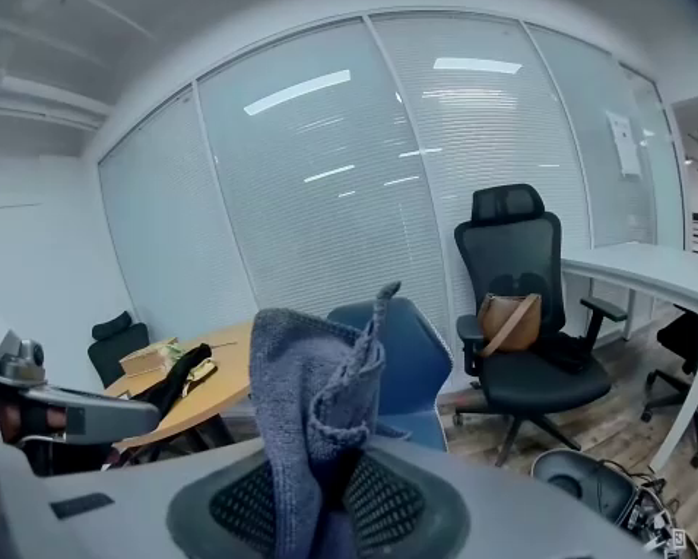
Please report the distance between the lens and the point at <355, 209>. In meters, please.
1.085m
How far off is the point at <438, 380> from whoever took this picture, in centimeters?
58.3cm
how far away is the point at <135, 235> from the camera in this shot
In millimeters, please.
1139mm
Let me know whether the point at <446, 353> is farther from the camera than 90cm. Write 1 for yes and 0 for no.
0
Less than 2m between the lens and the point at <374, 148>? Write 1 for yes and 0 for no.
1
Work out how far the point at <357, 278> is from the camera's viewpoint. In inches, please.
44.7in
